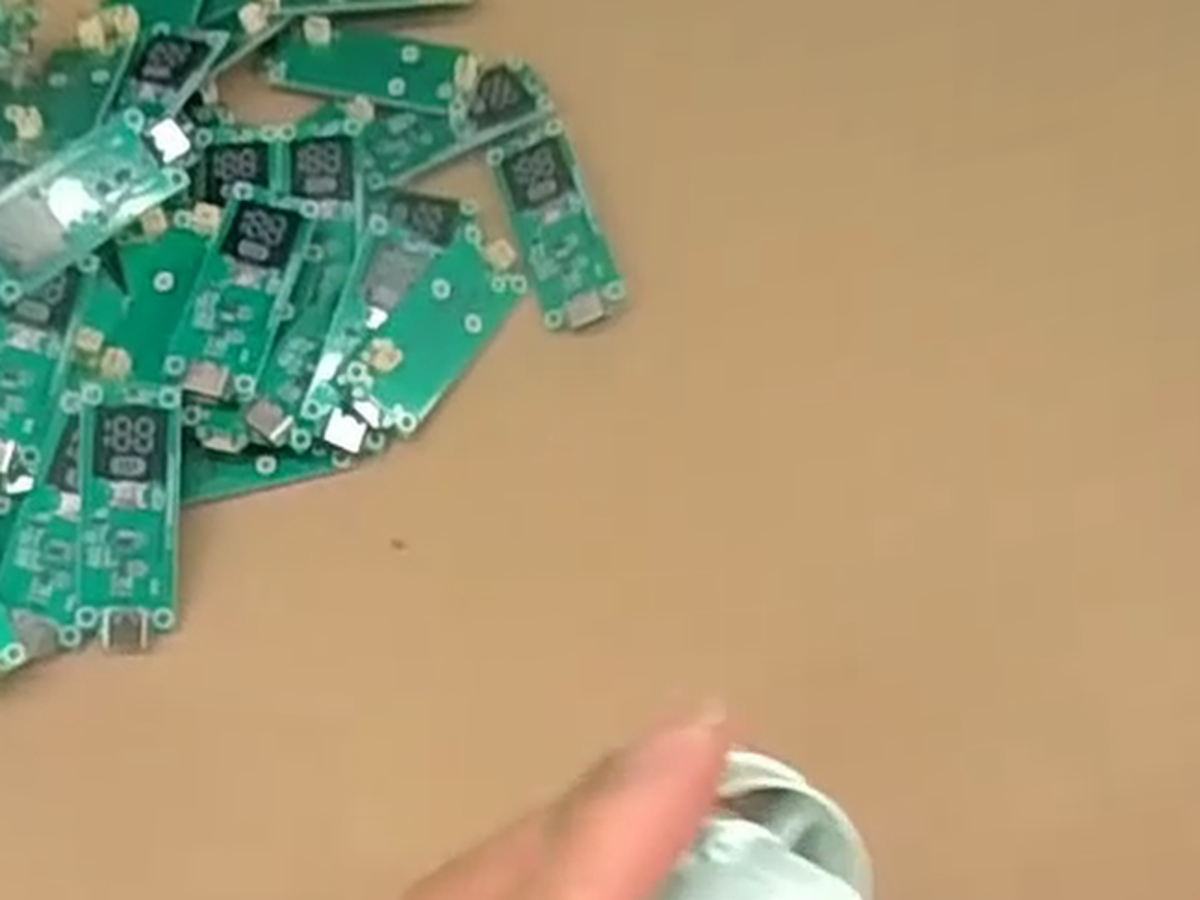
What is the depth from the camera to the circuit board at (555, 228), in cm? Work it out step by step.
Edge pixels: (515, 138), (588, 328)
True size across the line of sight ≈ 4.5 cm
Apparent size = √((588 - 515)² + (328 - 138)²) = 204 px
Focal length ≈ 1490 px
Depth = focal length · true size / apparent size = 1490 · 4.5 / 204 = 32.9 cm
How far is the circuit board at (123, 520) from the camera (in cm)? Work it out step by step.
Edge pixels: (134, 394), (127, 649)
True size across the line of sight ≈ 5.1 cm
Apparent size = √((134 - 127)² + (649 - 394)²) = 255 px
Depth = focal length · true size / apparent size = 1490 · 5.1 / 255 = 29.8 cm
